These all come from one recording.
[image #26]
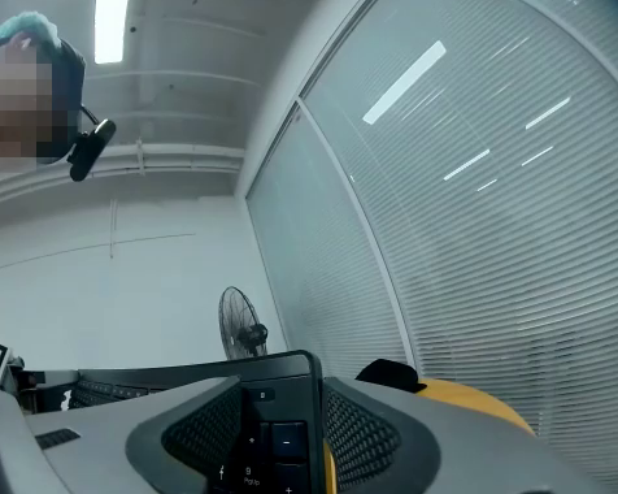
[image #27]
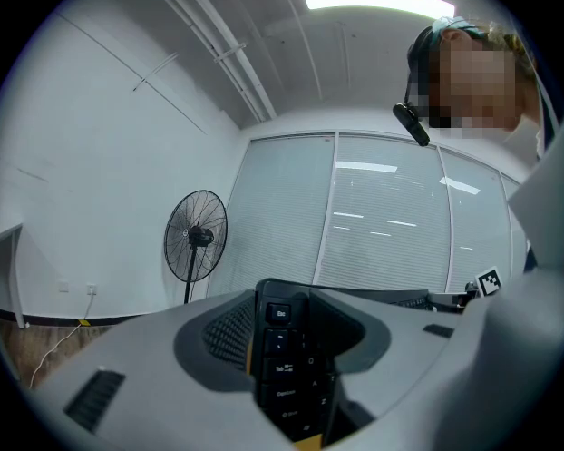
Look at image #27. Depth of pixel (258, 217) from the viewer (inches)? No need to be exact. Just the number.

51

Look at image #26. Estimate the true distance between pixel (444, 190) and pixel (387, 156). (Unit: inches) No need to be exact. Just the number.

11

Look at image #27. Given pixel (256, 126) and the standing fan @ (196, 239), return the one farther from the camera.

pixel (256, 126)

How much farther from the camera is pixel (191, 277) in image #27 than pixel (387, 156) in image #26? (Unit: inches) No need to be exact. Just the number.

8

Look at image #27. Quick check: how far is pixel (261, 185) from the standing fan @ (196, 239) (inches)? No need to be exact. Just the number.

32

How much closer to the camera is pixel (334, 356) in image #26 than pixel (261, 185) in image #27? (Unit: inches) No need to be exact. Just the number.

12

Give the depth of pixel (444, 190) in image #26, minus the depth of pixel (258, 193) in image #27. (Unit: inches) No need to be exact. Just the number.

-29

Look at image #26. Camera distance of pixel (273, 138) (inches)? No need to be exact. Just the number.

55

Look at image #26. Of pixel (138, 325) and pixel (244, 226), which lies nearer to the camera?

pixel (138, 325)

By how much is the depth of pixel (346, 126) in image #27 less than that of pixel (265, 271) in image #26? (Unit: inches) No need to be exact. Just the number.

21

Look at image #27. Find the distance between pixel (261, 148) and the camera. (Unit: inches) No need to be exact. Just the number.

59

